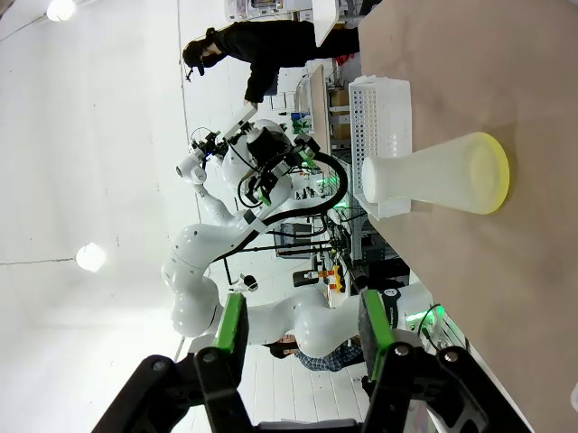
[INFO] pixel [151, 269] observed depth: 173 in
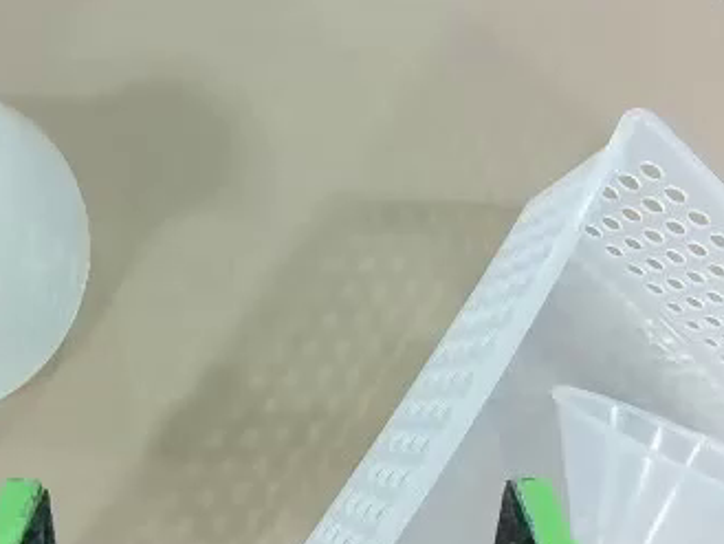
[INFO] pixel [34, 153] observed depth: 8 in
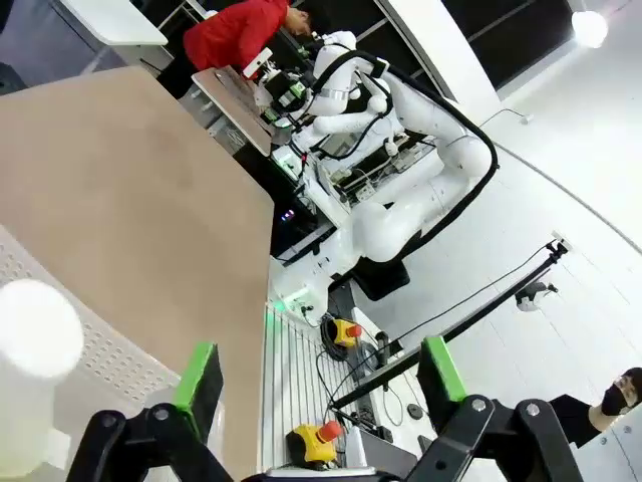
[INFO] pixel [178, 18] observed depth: 142 in
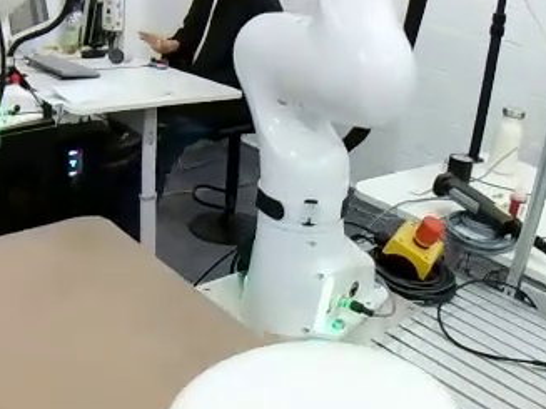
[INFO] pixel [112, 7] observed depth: 175 in
